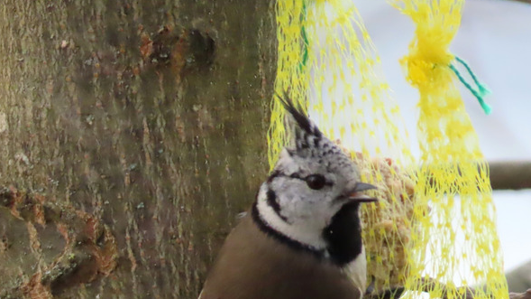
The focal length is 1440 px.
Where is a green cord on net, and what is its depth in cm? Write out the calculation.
Location: (475, 90)
Endpoints: (454, 56), (491, 110)
Size in pixels = √((491 - 454)² + (110 - 56)²) = 65 px
Real size ≈ 1.8 cm
Distance from the camera = focal length × real size / size in pixels = 1440 × 1.8 / 65 = 39.9 cm
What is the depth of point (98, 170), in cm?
36.9
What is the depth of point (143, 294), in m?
0.367
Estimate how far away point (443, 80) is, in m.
0.394
